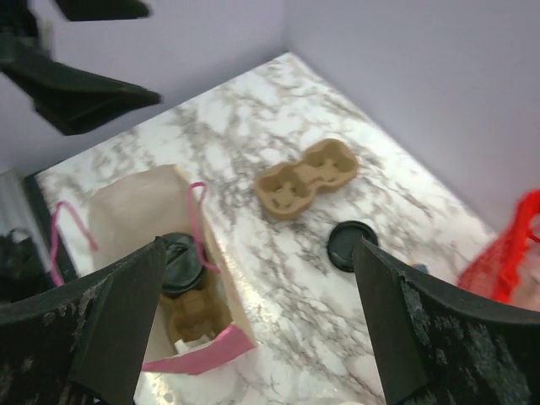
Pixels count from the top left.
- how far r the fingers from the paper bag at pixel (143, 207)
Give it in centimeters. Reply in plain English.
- The paper bag at pixel (143, 207) lies roughly 34 centimetres from the fingertips.
